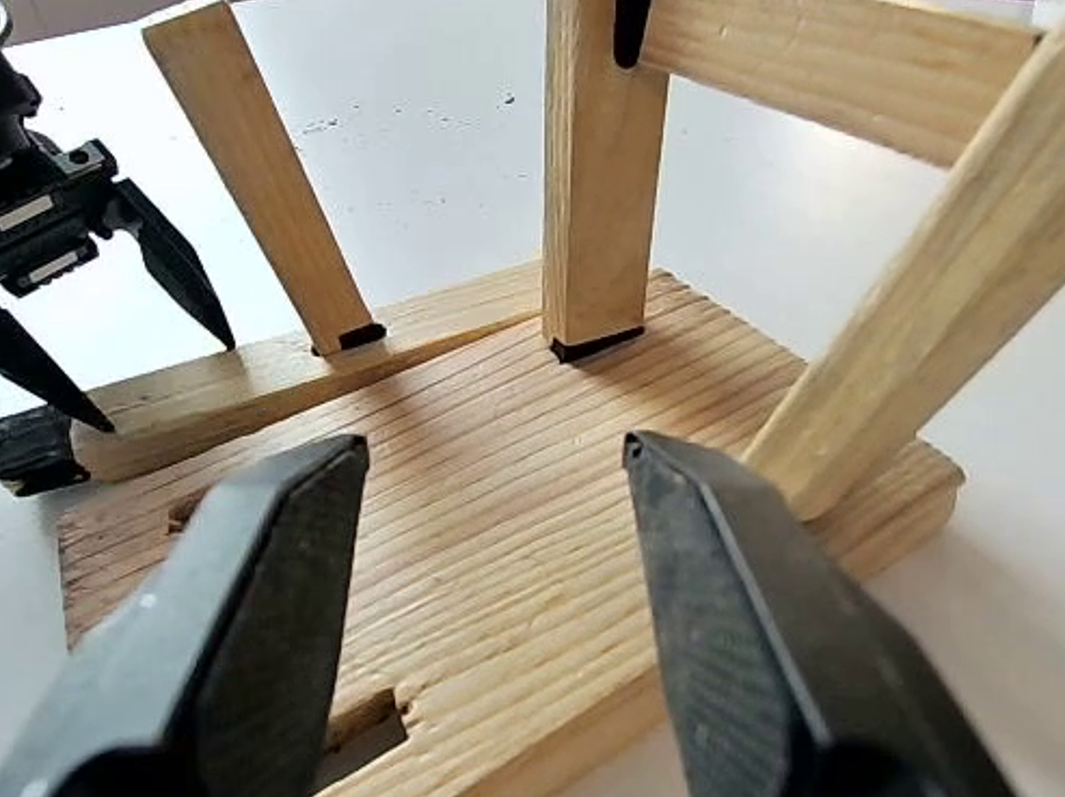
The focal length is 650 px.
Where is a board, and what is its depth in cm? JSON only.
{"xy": [500, 623], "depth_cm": 16.5}
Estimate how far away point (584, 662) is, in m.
0.156
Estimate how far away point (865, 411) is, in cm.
13.7
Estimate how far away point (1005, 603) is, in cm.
18.1
